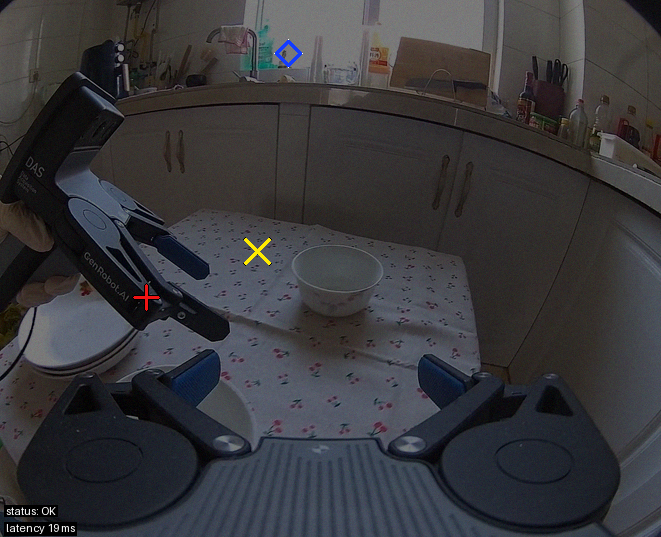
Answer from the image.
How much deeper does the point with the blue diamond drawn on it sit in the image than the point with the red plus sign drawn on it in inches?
36.6 in
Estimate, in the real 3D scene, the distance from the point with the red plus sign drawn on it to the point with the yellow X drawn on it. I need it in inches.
14.6 in
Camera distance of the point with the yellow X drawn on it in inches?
19.6 in
